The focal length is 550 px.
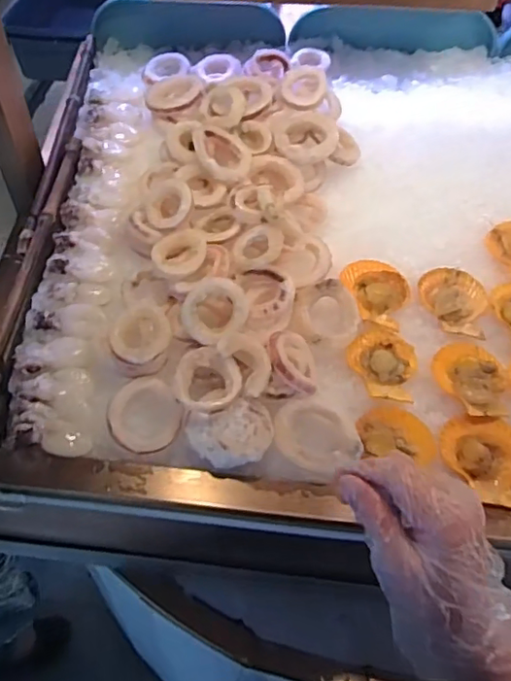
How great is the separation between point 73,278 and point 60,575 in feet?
3.148

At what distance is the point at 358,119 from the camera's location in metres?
0.637

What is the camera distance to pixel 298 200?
562 mm

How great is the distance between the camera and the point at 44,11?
5.223ft

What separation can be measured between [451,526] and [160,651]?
103.3cm

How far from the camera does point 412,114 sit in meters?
0.647

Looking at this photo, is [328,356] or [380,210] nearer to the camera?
[328,356]

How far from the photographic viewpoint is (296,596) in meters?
0.584

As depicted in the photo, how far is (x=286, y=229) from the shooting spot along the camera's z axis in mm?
519

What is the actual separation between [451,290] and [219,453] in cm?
26.4

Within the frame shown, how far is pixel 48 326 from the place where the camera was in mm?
489

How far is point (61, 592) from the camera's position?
123.5 centimetres

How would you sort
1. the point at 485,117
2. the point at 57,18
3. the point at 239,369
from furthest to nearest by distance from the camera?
the point at 57,18 > the point at 485,117 > the point at 239,369

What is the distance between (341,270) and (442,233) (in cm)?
11.7

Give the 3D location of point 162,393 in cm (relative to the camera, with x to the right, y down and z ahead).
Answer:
(-8.0, 4.4, 46.8)

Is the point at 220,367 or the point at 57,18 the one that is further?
the point at 57,18

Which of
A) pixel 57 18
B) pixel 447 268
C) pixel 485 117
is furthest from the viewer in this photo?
pixel 57 18

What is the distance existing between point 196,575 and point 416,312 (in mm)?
343

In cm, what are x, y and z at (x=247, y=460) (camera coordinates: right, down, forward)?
(-0.8, 9.2, 44.0)

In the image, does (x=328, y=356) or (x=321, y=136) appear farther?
(x=321, y=136)

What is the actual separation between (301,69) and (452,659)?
1.864ft

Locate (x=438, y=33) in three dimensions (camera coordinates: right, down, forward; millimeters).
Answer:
(219, -371, 668)

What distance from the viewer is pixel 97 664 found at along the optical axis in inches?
48.92
